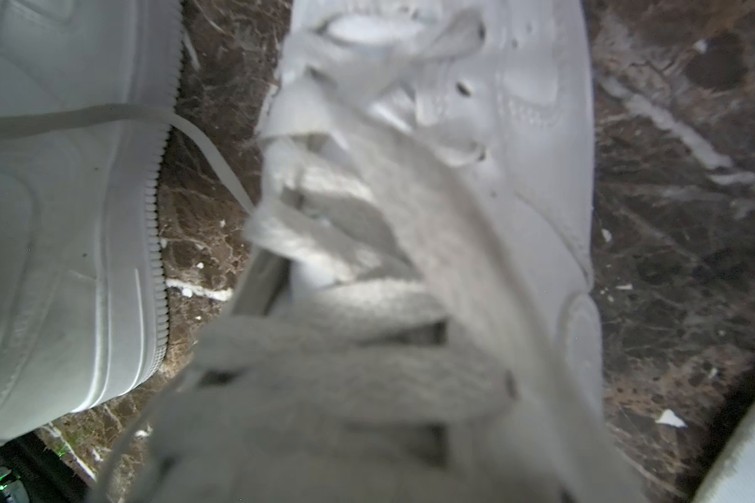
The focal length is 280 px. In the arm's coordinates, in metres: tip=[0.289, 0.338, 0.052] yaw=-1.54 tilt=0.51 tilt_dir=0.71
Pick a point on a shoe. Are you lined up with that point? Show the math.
Shoe: at (70, 305)
Going straight down, the gripper lands at: (404, 365)
Error right in the picture ≈ -0.151 m
Error up in the picture ≈ 0.025 m
Picture right, in the arm's axes = (cos(yaw), sin(yaw)) = (cos(-1.54), sin(-1.54)) = (0.031, -1.000)
Picture up, in the arm's axes = (-sin(yaw), cos(yaw)) = (1.000, 0.031)
Move = error right * picture right + error up * picture up = -0.151 * (0.031, -1.000) + 0.025 * (1.000, 0.031) = (0.020, 0.152) m
New position = tip + move = (0.289, 0.338) + (0.020, 0.152) = (0.309, 0.490) m
Distance to move = sqrt(0.020^2 + 0.152^2) = 0.153 m
Lined up (within 0.02 m)? 0.153 >= 0.02, so no
